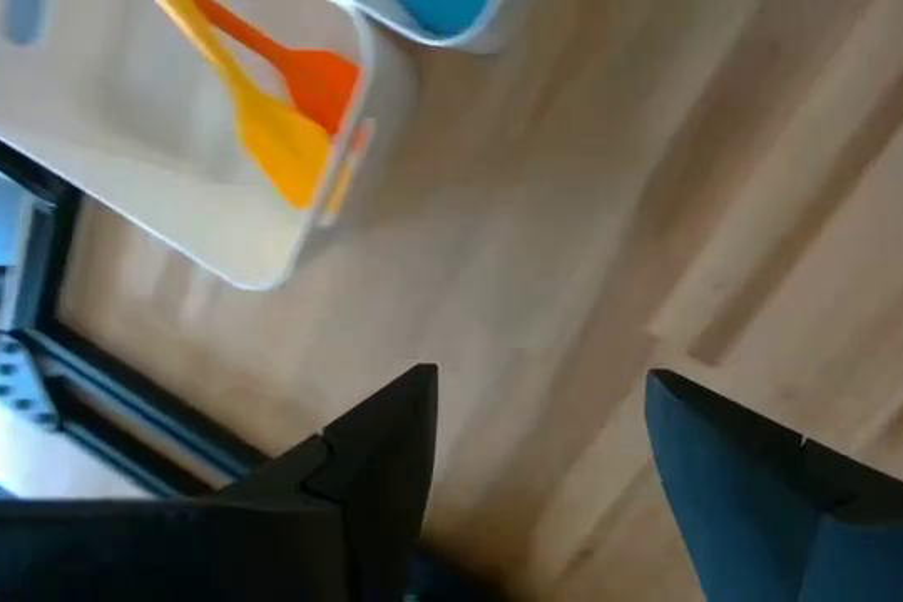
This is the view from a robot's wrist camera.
Sideways direction for the yellow utensil at (283, 139) to reach alignment with the gripper, in image terms: right.
Best lateral move for the gripper to clear the orange spatula at (316, 72): right.
